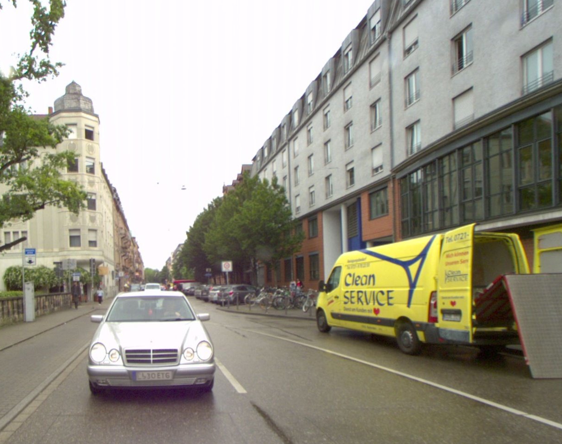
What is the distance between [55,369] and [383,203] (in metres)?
26.8

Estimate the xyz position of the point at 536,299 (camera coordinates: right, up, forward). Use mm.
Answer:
(3861, -1325, 7996)

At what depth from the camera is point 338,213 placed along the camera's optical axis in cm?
3835

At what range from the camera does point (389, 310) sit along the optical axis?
33.5ft

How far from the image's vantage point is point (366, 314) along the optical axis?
11.1 meters

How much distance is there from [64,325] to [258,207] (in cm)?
2253

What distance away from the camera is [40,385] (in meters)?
5.90

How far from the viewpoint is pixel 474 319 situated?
8.69 m

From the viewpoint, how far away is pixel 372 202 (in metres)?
30.7

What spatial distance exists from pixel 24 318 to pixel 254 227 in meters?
22.5

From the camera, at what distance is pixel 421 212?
24.3 m

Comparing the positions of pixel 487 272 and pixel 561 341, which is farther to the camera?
pixel 487 272

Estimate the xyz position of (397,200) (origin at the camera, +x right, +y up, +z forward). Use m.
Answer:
(6.16, 1.05, 27.65)

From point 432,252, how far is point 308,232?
31.6m

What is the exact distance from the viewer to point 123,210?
75.2 meters

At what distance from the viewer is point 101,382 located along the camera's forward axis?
4619 mm

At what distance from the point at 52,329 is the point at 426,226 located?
1828cm

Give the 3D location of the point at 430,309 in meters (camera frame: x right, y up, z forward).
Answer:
(2.67, -1.71, 8.94)

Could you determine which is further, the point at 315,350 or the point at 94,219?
the point at 94,219

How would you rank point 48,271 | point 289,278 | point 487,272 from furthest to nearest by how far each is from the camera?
1. point 289,278
2. point 48,271
3. point 487,272

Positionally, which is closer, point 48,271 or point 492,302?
point 492,302

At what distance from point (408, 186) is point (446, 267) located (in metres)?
17.6

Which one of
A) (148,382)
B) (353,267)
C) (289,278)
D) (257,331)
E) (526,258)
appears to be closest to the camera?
(148,382)
